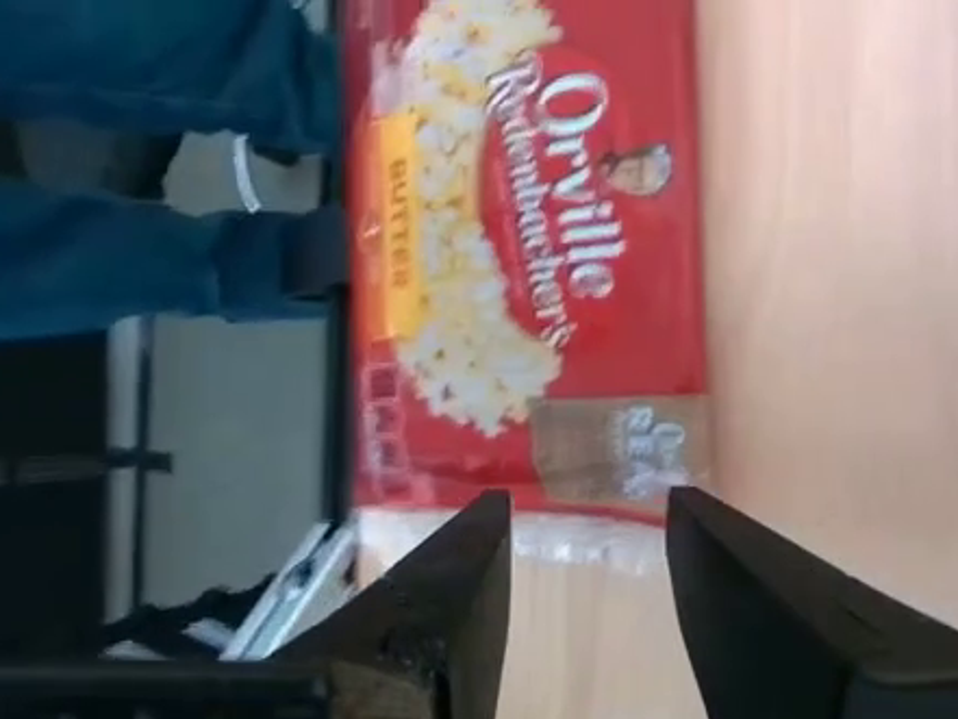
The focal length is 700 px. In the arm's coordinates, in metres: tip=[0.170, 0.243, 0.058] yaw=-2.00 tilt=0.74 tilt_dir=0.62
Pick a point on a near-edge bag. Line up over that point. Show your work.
Near-edge bag: at (526, 259)
Spot straight below the gripper: (731, 476)
Gap right in the picture ≈ -0.049 m
Gap up in the picture ≈ 0.051 m
Picture right, in the arm's axes = (cos(yaw), sin(yaw)) = (cos(-2.00), sin(-2.00)) = (-0.416, -0.909)
Picture up, in the arm's axes = (-sin(yaw), cos(yaw)) = (0.909, -0.416)
Move = gap right * picture right + gap up * picture up = -0.049 * (-0.416, -0.909) + 0.051 * (0.909, -0.416) = (0.067, 0.023) m
Goal = tip + move = (0.170, 0.243) + (0.067, 0.023) = (0.237, 0.266) m
Length of the move = sqrt(0.067^2 + 0.023^2) = 0.071 m
Lined up before moving (within 0.02 m)? 0.071 >= 0.02, so no
